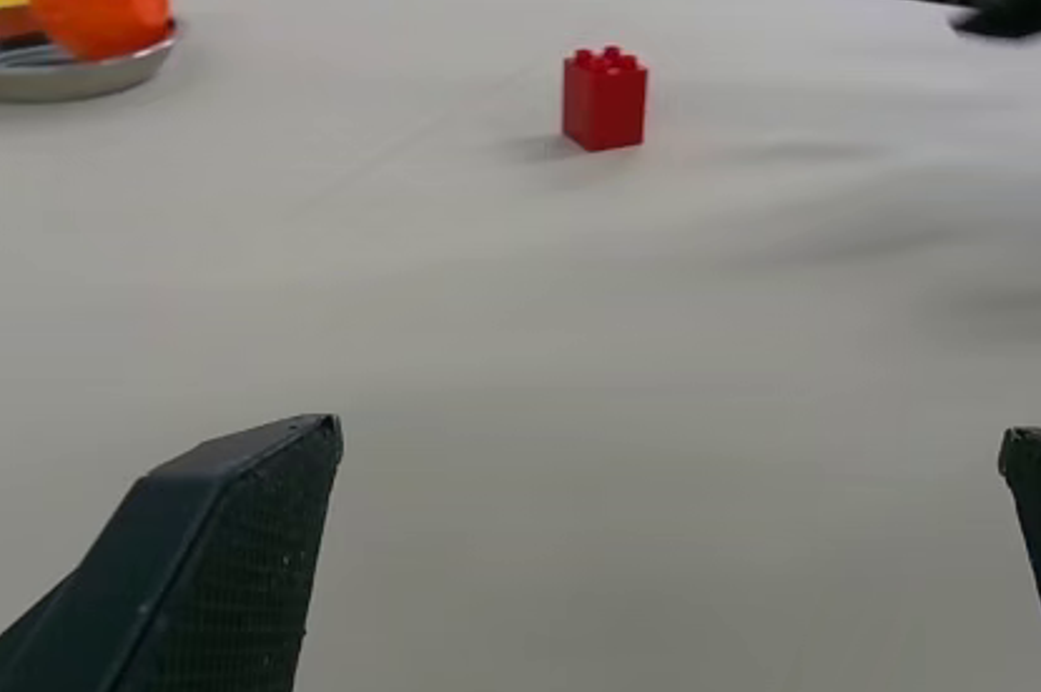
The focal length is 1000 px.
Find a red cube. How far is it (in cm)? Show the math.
Pixel: (608, 83)
Opposite edges: (604, 48), (604, 149)
Size in the image = 149 - 48 = 101 px
Physical size ≈ 4.7 cm
Distance from the camera = focal length · physical size / size in the image = 1000 · 4.7 / 101 = 46.5 cm
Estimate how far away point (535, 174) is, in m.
0.460
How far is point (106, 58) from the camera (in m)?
0.528
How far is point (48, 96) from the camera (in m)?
0.514
